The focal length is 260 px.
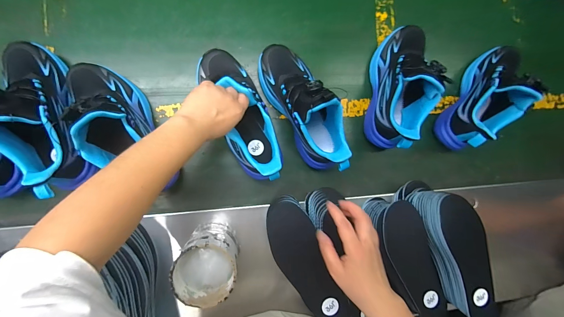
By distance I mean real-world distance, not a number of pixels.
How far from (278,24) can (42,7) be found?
15.94 inches

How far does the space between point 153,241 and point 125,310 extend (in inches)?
4.60

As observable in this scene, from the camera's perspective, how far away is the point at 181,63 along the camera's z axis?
0.458 m

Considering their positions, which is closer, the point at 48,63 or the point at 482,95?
the point at 48,63

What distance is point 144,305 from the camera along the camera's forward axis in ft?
1.188

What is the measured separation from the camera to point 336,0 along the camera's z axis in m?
0.521

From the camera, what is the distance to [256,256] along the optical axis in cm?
50.9

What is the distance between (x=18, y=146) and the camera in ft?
1.195

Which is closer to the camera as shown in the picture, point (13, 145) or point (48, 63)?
point (13, 145)

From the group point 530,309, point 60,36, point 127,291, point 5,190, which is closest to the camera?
point 127,291

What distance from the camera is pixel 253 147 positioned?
1.470 ft

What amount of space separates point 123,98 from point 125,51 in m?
0.108

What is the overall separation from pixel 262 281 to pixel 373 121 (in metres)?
0.374

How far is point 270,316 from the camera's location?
0.399 metres

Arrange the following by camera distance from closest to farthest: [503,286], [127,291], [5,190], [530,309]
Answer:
[127,291] < [5,190] < [530,309] < [503,286]

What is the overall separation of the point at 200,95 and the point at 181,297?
260mm

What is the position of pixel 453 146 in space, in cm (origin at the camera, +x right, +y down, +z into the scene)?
(33.7, -2.4, 50.3)

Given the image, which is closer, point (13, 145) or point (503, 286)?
point (13, 145)

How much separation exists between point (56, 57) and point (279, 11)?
1.275 feet

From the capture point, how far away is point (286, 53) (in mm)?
447

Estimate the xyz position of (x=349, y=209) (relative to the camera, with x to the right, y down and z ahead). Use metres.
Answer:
(0.093, 0.070, 0.350)

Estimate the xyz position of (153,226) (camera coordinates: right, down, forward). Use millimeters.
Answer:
(-217, 115, 433)

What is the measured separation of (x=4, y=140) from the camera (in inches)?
13.72
